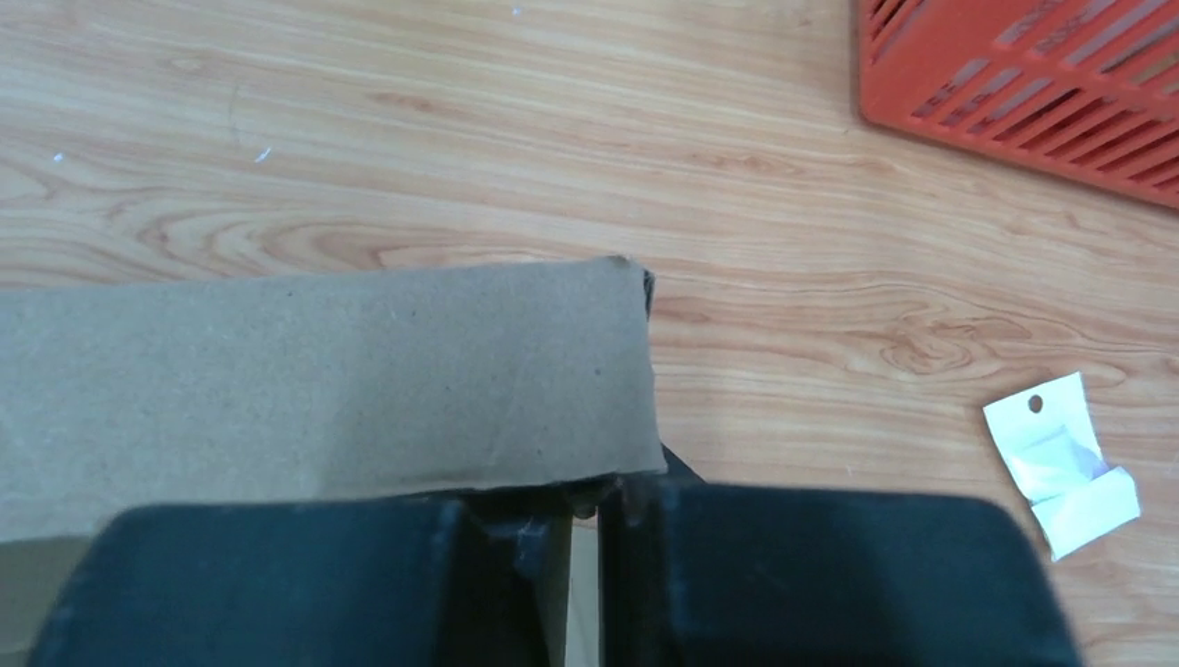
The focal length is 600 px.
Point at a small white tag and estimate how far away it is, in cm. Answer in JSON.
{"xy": [1082, 493], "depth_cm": 24.1}
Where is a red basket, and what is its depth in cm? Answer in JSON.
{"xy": [1033, 82], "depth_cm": 24.1}
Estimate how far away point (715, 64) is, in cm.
28.0
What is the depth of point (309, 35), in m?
0.238
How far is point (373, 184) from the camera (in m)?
0.225
